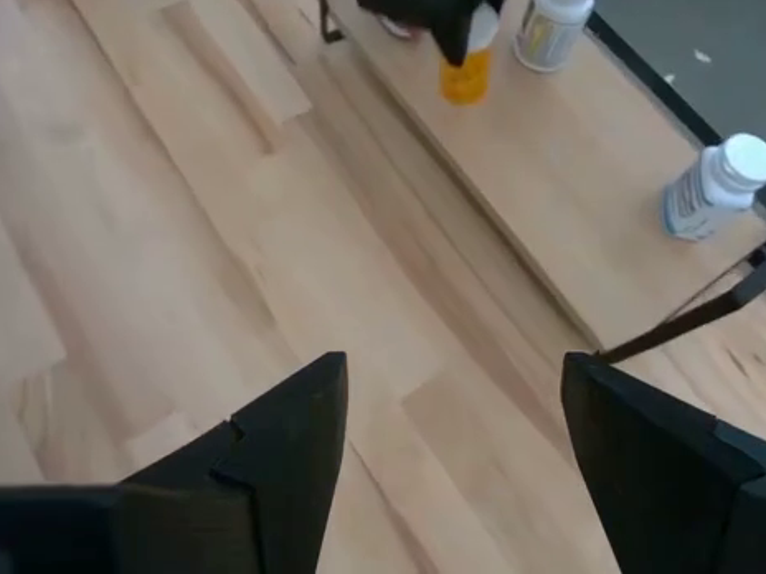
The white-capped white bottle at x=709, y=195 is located fourteen inches from the end effector's fingertips.
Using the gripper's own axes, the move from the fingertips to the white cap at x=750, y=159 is nine inches right, zero inches up and eleven inches forward.
